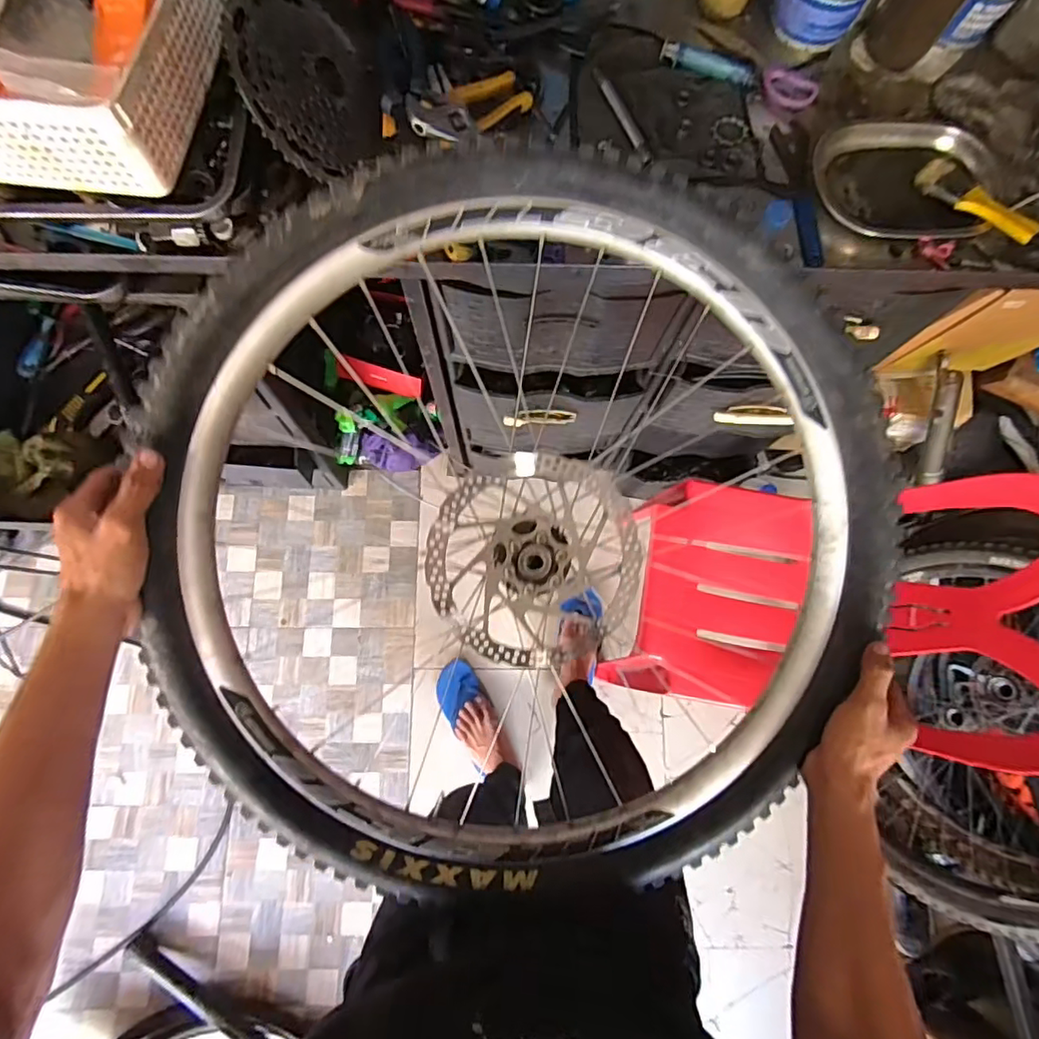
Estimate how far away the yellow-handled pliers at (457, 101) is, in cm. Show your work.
Edges: (405, 113), (535, 101)
Actual size across the line of sight: about 14.1 cm
Size in the image = sqrt((535 - 405)^2 + (113 - 101)^2) = 131 px
Focal length: about 560 px
Depth = focal length * actual size / size in the image = 560 * 14.1 / 131 = 60.3 cm
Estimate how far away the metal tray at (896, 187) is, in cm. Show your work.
Edges: (813, 181), (997, 181)
Actual size across the line of sight: about 21.5 cm
Size in the image = 997 - 813 = 184 px
Depth = focal length * actual size / size in the image = 560 * 21.5 / 184 = 65.4 cm
